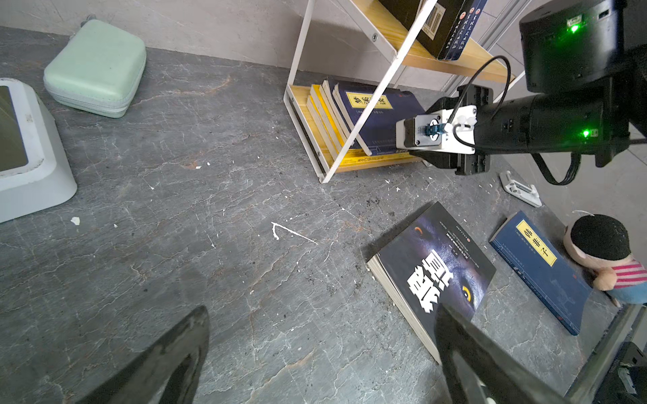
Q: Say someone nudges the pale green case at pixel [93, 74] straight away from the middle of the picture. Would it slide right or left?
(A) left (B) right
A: A
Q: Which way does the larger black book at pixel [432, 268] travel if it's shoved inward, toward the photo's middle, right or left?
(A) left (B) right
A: A
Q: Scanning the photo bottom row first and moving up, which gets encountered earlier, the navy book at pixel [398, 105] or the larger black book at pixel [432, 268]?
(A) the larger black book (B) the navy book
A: A
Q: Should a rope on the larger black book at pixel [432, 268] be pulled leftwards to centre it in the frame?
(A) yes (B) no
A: A
